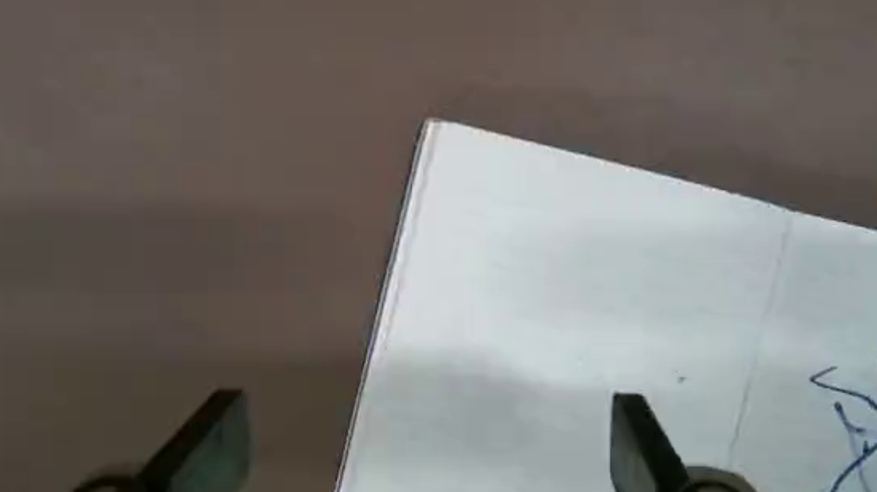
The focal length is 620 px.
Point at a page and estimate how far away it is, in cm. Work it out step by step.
Position in the image: (561, 280)
Opposite edges: (373, 345), (734, 434)
Span in pixels = √((734 − 373)² + (434 − 345)²) = 372 px
Real span ≈ 14.2 cm
Distance = focal length × real span ÷ span in pixels = 620 × 14.2 ÷ 372 = 23.7 cm
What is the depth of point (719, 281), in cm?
23.2
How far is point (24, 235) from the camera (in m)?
0.228
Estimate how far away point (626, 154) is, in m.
0.238
